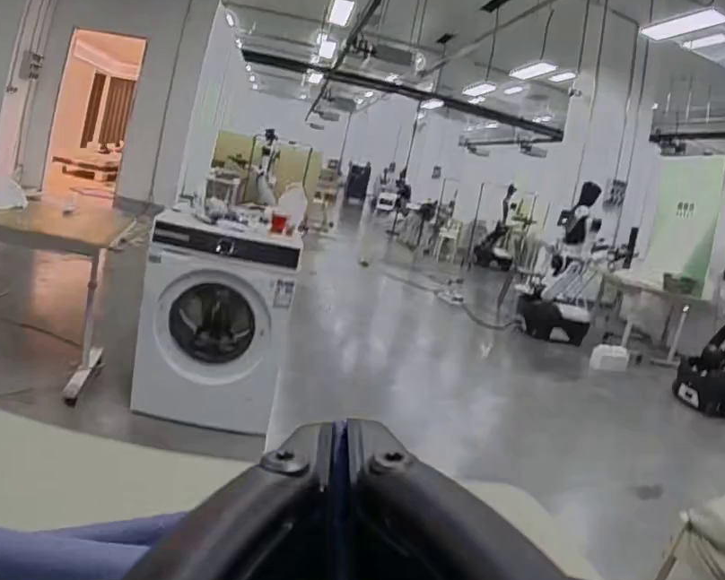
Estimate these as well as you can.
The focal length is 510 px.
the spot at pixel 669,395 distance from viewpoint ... 3.59 metres.
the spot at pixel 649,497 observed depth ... 2.10 metres.
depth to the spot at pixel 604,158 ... 6.40 metres.
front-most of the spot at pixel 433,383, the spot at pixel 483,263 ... The spot at pixel 433,383.
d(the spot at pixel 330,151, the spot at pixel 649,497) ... 7.09 metres.
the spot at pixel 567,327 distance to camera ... 4.58 metres.
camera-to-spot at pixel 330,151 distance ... 8.09 metres.
